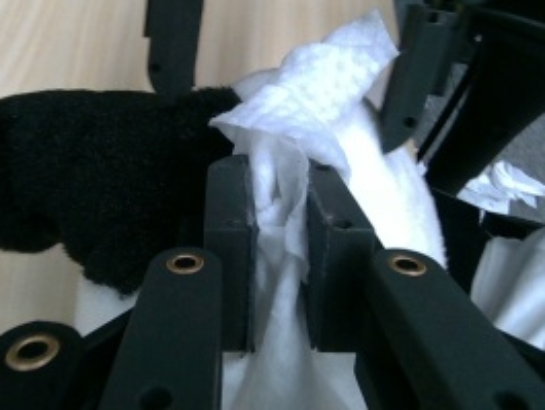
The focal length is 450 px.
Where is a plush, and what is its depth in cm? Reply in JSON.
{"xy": [75, 169], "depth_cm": 10.2}
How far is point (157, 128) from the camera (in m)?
0.109
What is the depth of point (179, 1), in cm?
12.3
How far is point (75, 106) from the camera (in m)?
0.109
